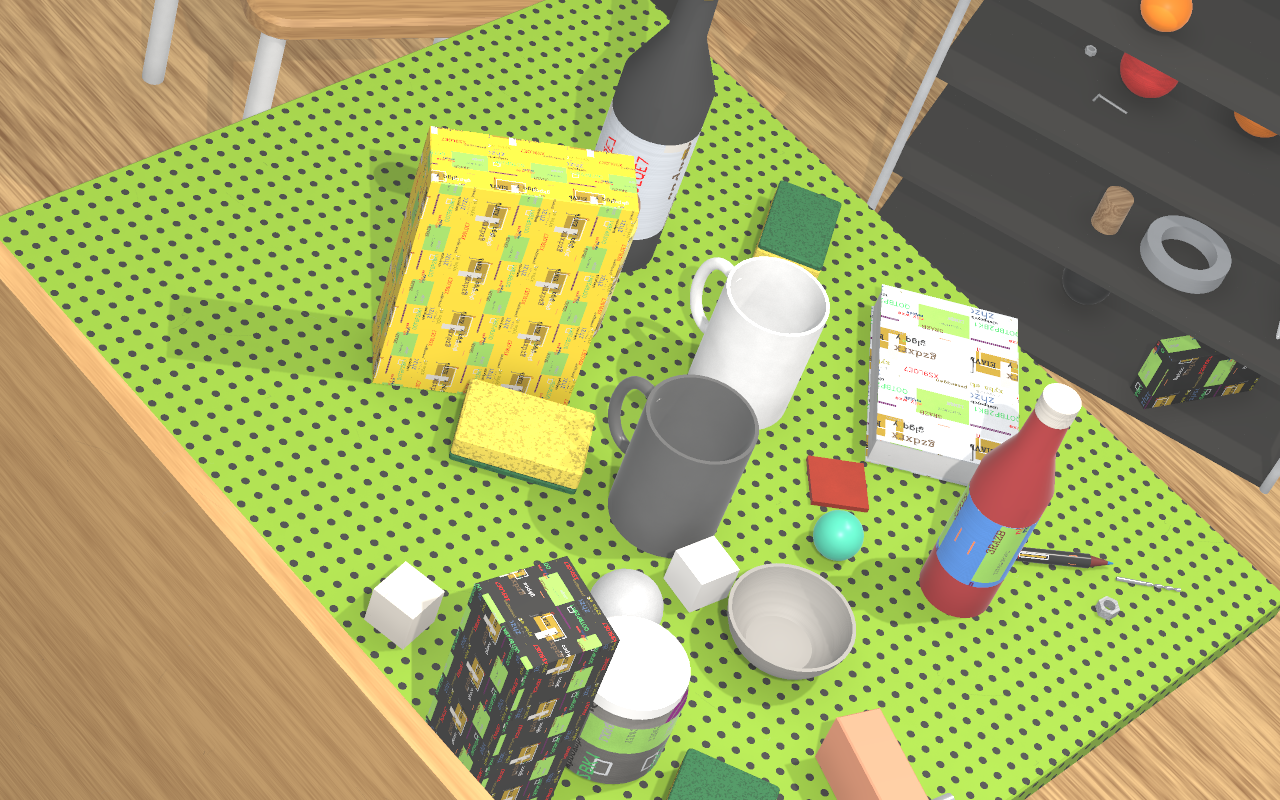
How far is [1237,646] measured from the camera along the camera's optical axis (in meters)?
3.393

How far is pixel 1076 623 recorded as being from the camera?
7.265 feet

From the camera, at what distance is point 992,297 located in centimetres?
367.5

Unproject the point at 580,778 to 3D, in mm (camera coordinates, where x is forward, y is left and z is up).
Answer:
(1991, 42, -270)

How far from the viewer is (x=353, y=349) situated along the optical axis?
220.4 centimetres

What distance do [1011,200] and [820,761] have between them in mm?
1628

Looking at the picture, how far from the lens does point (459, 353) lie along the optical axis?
7.105ft

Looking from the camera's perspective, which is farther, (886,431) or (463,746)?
(886,431)

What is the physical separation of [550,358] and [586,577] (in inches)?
7.12

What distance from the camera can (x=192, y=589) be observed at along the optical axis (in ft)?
6.159

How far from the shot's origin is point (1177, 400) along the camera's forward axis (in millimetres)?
3628

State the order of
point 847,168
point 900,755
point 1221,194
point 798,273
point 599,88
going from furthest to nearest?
point 847,168, point 1221,194, point 599,88, point 798,273, point 900,755

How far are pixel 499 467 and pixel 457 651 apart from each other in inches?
12.45

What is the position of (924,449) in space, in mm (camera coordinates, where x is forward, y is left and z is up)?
(2256, -230, -40)

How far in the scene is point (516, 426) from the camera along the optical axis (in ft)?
7.081

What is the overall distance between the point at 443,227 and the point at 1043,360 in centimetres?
170.1

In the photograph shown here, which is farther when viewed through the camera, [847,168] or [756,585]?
[847,168]
